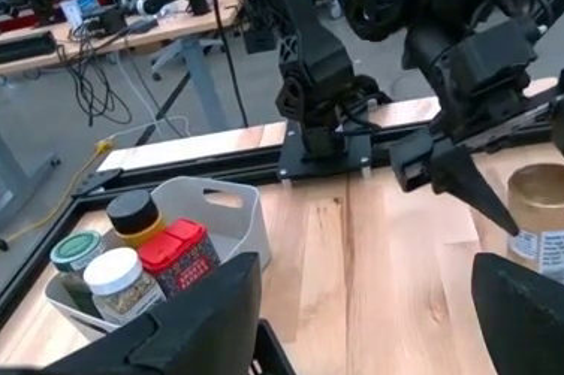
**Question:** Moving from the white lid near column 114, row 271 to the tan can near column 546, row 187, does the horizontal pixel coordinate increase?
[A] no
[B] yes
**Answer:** B

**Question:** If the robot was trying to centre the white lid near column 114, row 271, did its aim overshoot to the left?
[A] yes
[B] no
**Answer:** B

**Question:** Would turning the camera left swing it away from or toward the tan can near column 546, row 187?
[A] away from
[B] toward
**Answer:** A

